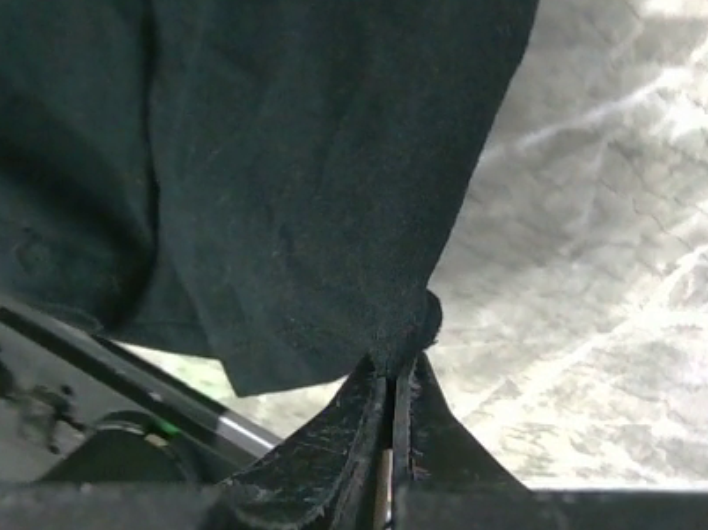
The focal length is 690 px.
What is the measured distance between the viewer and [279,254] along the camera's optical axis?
0.245 m

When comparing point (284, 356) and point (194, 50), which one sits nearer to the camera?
point (194, 50)

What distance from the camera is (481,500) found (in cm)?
3.3

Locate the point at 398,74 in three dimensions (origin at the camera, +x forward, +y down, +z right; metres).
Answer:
(0.211, -0.058, 0.014)

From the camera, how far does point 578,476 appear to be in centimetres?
25.9

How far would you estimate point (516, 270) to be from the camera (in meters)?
0.238

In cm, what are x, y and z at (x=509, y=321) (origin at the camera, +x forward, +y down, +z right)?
(24.6, 2.0, 5.6)

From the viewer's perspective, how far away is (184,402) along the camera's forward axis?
318 millimetres

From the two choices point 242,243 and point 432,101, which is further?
point 242,243

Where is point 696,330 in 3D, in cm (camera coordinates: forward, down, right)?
(22.2, 2.2, 11.5)

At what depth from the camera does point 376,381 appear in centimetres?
12.2

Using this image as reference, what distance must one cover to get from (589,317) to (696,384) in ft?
0.144

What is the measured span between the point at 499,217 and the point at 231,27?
108 millimetres

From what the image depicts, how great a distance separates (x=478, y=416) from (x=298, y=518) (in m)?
0.233

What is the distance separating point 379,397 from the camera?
0.114m

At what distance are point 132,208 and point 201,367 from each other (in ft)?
0.249

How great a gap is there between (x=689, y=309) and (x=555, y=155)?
0.068 metres

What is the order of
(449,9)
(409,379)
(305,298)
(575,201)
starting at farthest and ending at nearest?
(305,298) > (575,201) > (449,9) > (409,379)

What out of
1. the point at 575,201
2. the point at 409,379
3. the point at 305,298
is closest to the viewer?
the point at 409,379

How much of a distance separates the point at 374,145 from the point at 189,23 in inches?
3.12

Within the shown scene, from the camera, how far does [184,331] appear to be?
11.28 inches

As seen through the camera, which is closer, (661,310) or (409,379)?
(409,379)

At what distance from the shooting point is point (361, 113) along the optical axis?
220 millimetres
